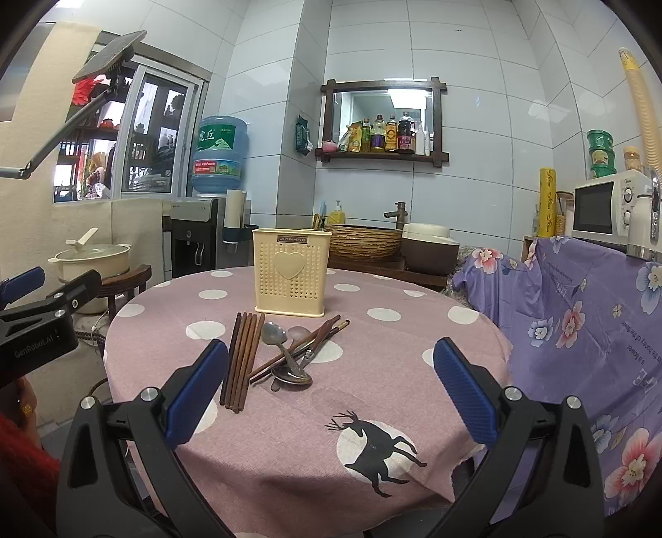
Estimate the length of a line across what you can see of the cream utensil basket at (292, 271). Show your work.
Actual size ≈ 13.3 cm
Edge pixels: (254, 269), (326, 274)
Size in the image = √((326 - 254)² + (274 - 269)²) = 72 px
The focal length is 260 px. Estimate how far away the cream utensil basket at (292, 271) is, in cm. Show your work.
Depth = focal length × actual size / size in the image = 260 × 13.3 / 72 = 48.0 cm
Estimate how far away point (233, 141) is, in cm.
105.4
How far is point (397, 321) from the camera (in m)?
0.474
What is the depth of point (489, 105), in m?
1.052
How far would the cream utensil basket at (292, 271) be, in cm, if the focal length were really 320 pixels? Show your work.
Depth = focal length × actual size / size in the image = 320 × 13.3 / 72 = 59.1 cm
